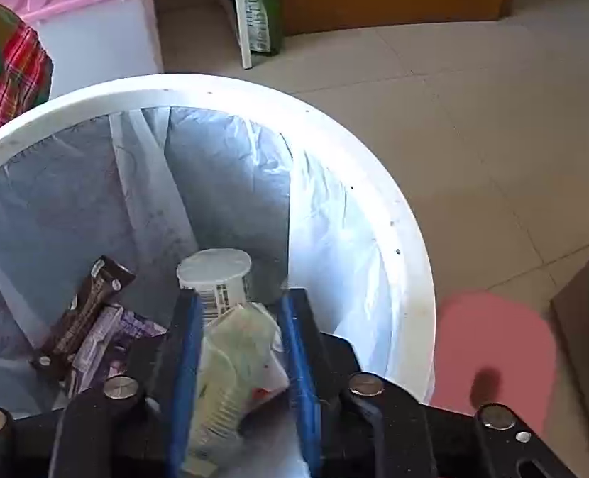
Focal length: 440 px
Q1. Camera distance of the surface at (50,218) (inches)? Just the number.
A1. 9.0

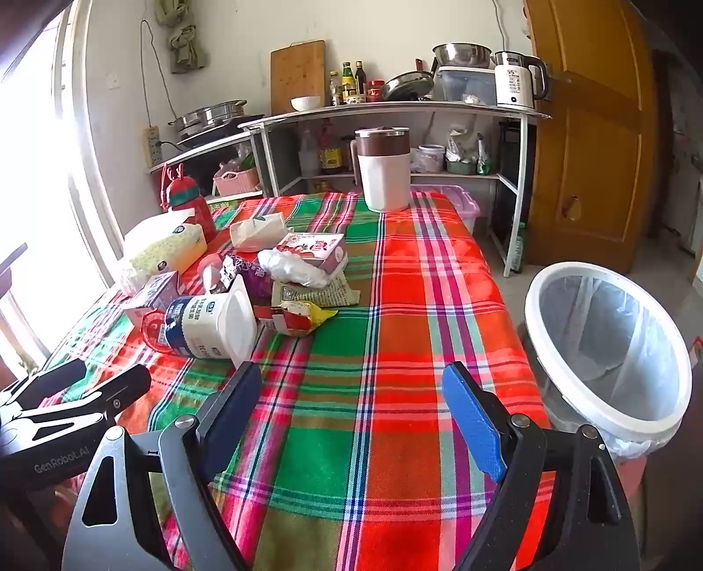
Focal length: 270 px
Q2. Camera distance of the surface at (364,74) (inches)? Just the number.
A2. 38.5

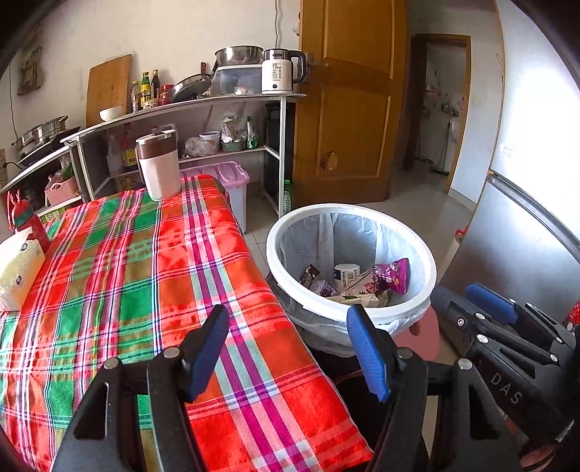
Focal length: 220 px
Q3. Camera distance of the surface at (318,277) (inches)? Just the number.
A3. 15.8

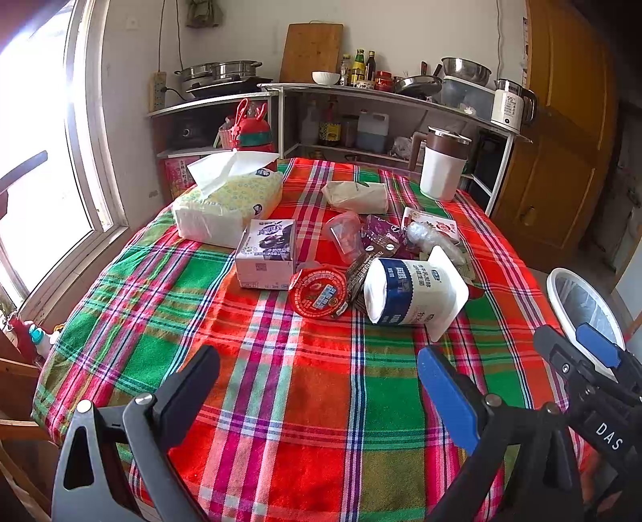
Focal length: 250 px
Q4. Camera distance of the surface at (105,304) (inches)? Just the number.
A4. 7.4

